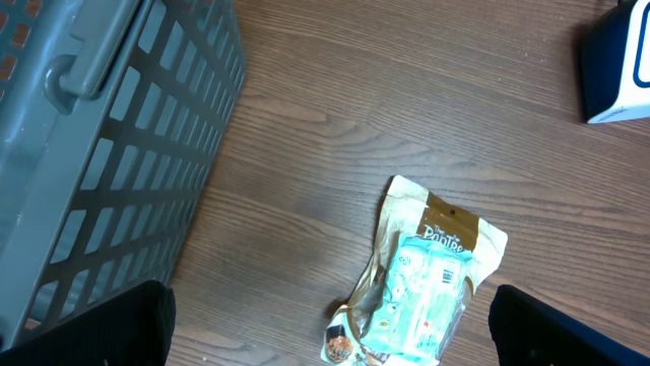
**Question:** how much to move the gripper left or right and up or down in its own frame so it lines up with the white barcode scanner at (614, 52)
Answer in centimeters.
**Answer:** Shift 30.2 cm right and 4.5 cm up.

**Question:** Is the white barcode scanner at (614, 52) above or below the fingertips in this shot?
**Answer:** The white barcode scanner at (614, 52) appears above the fingertips in the shot.

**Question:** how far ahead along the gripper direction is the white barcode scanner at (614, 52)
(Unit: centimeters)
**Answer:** Something like 29.8 cm.

